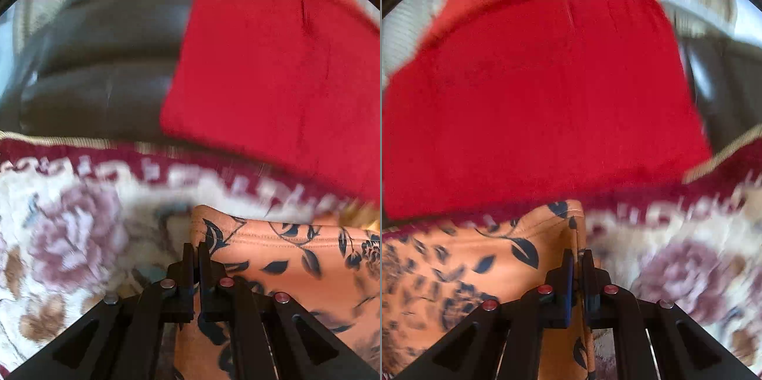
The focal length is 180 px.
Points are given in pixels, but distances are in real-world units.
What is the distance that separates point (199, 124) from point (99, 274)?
25.4cm

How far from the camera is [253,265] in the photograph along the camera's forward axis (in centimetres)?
12.9

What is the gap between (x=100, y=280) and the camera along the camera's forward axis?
0.131 meters

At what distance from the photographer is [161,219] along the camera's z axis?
178 millimetres

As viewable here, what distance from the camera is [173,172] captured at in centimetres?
22.8

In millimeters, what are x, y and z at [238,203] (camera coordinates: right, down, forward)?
(56, 15, 201)

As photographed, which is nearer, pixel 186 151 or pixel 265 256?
pixel 265 256

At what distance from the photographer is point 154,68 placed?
0.257 meters

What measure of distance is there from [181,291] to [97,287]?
4.02 inches

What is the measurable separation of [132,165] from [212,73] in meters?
0.200

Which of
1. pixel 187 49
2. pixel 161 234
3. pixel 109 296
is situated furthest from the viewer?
pixel 187 49

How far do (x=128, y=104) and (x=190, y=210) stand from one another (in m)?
0.224

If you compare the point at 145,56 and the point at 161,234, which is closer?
the point at 161,234

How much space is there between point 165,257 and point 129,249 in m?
0.036

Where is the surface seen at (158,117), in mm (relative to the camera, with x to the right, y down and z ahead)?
(-53, -123, 284)

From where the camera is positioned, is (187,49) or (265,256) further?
(187,49)

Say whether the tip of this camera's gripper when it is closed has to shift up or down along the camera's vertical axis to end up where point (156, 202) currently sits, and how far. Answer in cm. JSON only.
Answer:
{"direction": "up", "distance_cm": 2.8}

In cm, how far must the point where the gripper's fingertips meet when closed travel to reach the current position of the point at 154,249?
4.6

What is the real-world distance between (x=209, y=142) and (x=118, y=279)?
9.59 inches

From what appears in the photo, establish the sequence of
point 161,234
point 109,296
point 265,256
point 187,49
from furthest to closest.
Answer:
point 187,49, point 161,234, point 265,256, point 109,296

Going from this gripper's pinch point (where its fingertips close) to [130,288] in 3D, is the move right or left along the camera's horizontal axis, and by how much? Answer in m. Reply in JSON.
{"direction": "left", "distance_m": 0.052}

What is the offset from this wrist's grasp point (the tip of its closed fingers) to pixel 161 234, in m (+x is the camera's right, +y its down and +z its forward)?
(-0.029, 0.001, 0.039)

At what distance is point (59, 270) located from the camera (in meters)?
0.128

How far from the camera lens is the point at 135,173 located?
0.742 ft

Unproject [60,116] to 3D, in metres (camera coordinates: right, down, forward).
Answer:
(-0.275, -0.161, 0.284)

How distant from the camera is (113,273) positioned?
13.7 cm

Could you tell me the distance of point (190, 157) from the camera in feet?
0.836
